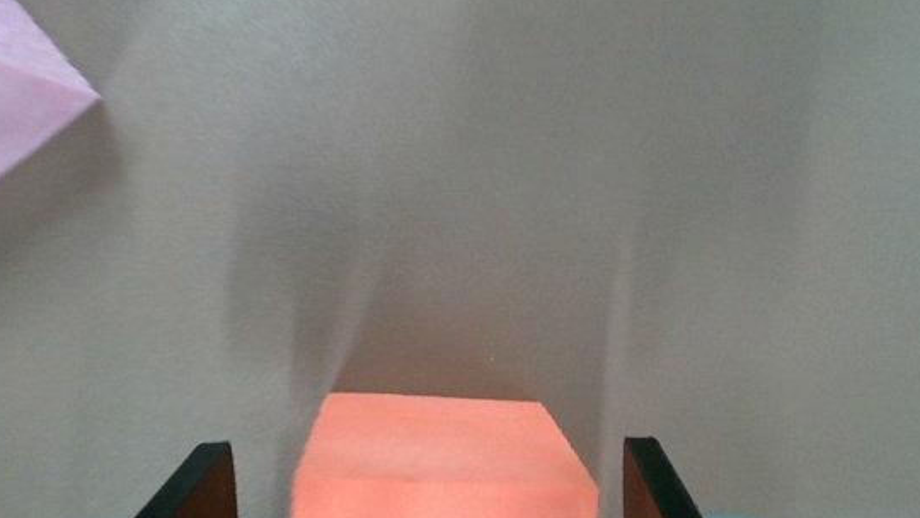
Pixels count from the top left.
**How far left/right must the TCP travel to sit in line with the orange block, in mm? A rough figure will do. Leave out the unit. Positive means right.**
5

